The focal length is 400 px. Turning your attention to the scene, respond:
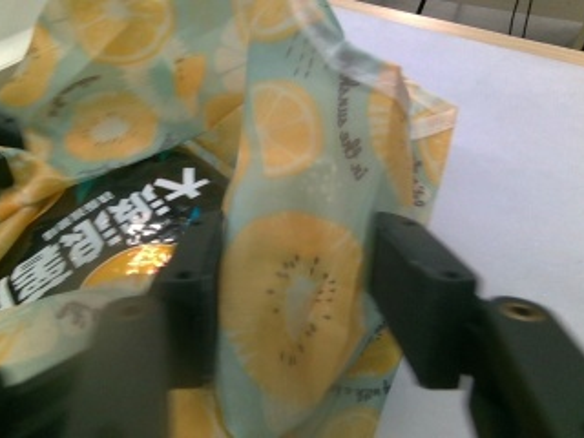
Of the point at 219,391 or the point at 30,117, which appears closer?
the point at 219,391

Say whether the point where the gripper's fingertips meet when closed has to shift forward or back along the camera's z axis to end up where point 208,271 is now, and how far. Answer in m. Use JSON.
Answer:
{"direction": "back", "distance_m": 0.035}

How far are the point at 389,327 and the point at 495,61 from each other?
33.9 centimetres

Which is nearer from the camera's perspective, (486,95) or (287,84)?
(287,84)

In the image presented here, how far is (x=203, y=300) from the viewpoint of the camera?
0.07 m

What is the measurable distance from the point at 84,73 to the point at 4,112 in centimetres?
4.1

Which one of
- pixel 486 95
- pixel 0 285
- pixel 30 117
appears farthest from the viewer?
pixel 486 95

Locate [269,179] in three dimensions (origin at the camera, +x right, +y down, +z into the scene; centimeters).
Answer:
(-0.6, -0.9, 9.4)

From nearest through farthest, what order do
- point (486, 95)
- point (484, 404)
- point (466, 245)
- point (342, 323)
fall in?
point (484, 404)
point (342, 323)
point (466, 245)
point (486, 95)

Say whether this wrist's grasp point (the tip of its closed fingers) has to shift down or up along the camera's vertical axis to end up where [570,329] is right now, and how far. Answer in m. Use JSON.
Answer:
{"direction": "down", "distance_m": 0.044}

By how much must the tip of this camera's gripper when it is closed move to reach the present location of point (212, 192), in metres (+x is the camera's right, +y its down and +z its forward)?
(-0.037, -0.020, 0.065)

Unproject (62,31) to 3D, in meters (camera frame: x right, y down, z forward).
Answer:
(-0.115, -0.094, 0.190)

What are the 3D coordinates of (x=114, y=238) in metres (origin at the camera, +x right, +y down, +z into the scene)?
(-0.075, 0.008, 0.161)

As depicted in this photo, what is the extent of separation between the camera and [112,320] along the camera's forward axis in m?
0.06

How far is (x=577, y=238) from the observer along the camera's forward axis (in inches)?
9.06

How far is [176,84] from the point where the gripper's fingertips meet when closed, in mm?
122

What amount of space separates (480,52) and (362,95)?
1.050 ft

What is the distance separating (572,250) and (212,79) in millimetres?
211

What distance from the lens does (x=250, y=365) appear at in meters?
0.09

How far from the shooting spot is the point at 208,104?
0.632 ft

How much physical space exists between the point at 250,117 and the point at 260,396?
0.07m

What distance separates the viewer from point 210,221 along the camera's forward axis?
0.10 m

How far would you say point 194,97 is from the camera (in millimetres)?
192

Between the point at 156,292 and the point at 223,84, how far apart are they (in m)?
0.14

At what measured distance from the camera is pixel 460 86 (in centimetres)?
33.0

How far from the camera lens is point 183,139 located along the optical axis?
195 mm

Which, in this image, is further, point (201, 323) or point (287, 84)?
point (287, 84)
